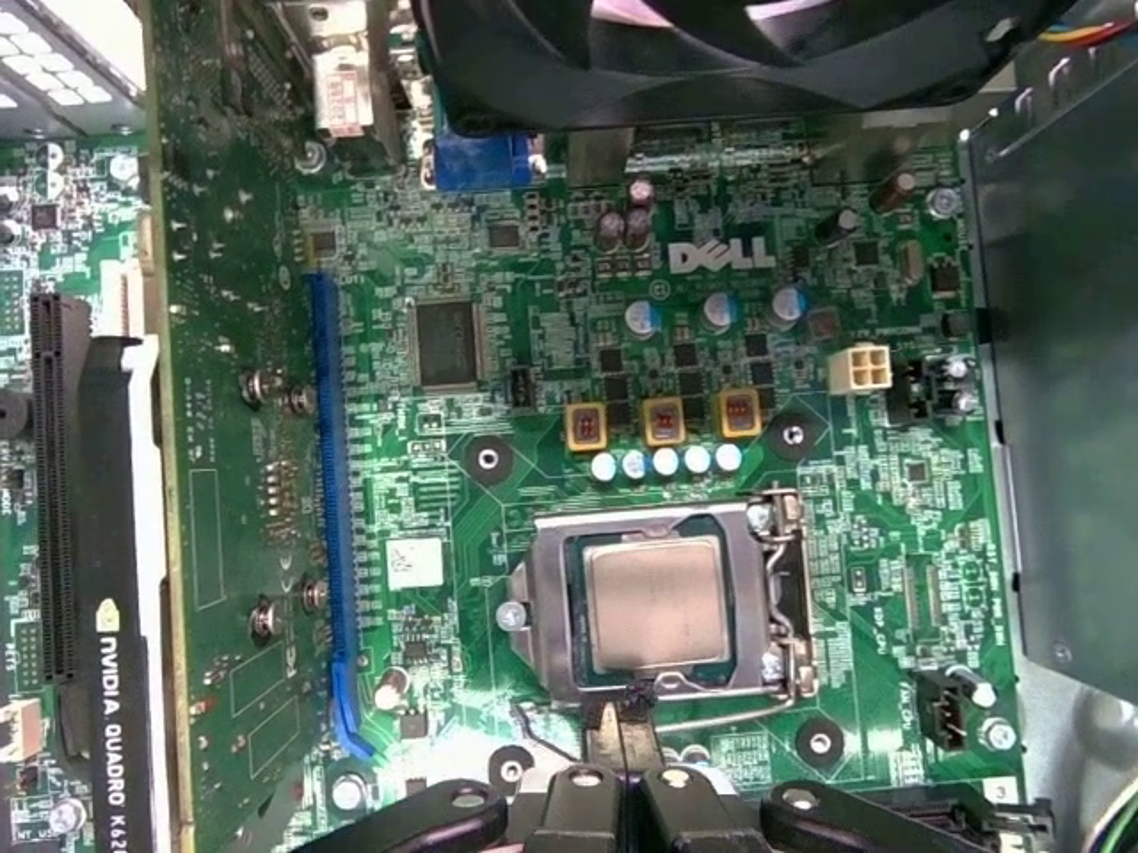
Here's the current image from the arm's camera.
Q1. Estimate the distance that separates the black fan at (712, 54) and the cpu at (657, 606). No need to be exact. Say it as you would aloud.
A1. Eleven centimetres.

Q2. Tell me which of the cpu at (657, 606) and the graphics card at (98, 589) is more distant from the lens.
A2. The cpu.

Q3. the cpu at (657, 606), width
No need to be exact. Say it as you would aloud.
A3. Three centimetres.

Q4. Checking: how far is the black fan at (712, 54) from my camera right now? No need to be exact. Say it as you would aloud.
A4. Twelve centimetres.

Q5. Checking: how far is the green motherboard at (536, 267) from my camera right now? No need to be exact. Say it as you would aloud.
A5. Seventeen centimetres.

